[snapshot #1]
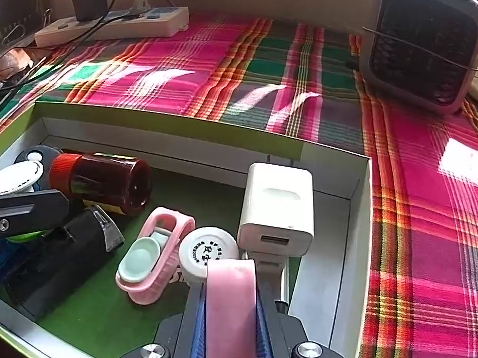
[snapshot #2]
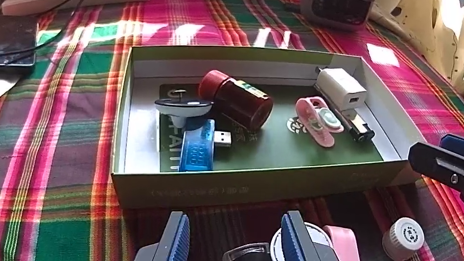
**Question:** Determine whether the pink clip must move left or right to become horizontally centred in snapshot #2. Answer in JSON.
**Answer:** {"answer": "left"}

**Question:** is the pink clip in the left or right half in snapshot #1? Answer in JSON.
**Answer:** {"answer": "left"}

